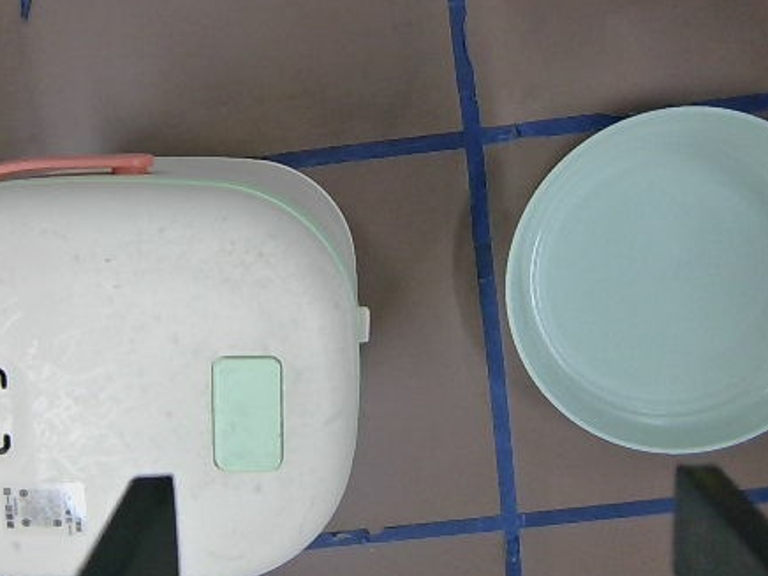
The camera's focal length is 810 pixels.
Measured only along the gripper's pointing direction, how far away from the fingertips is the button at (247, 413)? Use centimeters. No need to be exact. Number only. 14
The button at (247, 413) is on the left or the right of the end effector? left
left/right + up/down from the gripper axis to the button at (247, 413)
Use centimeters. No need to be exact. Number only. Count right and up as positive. (-5, -4)
